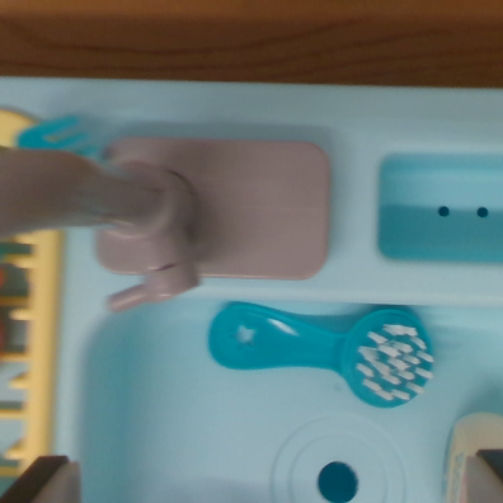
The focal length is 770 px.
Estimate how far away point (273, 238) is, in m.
0.270
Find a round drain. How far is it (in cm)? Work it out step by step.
Location: (338, 459)
Edge pixels: (276, 459), (400, 459)
Apparent size = 400 − 276 = 124 px
True size ≈ 5.5 cm
Distance from the camera = focal length × true size / apparent size = 770 × 5.5 / 124 = 34.2 cm
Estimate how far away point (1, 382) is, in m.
0.346
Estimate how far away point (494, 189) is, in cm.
32.3
